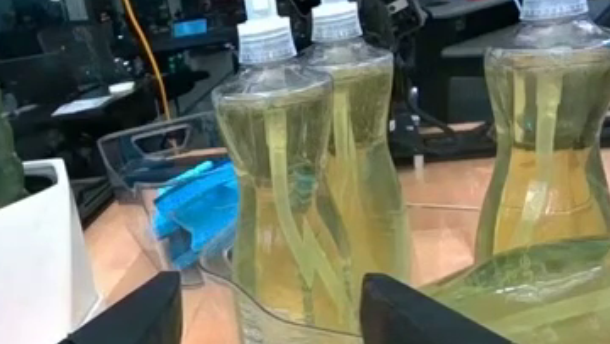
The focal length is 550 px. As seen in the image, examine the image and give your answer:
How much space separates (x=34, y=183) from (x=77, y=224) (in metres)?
0.056

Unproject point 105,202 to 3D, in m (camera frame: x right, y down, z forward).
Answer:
(-0.296, 0.045, 0.782)

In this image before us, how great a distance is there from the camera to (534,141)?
30.2 centimetres

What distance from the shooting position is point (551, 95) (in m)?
0.291

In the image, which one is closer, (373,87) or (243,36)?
(243,36)

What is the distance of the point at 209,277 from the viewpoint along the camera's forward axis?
516 millimetres

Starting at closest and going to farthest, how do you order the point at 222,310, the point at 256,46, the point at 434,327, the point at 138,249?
the point at 434,327 < the point at 256,46 < the point at 222,310 < the point at 138,249

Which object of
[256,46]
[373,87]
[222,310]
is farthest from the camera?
[222,310]

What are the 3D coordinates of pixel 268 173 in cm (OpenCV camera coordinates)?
(-2.0, 0.1, 29.0)

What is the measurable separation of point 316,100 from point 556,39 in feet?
0.390

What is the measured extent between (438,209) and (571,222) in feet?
1.181

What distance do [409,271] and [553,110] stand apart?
0.500 ft

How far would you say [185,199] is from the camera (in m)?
0.559

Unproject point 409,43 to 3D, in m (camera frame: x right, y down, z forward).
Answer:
(0.100, -0.127, 0.571)

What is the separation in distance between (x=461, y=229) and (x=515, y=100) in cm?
32.0

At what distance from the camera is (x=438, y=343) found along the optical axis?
7.9 centimetres

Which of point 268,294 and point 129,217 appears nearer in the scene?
point 268,294

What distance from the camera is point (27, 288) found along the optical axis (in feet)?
1.201

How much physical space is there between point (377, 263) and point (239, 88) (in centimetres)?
16.0

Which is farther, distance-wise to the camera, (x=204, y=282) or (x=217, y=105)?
(x=204, y=282)

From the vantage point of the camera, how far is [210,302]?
1.644 feet

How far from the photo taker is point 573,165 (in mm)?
302

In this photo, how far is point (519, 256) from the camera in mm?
305
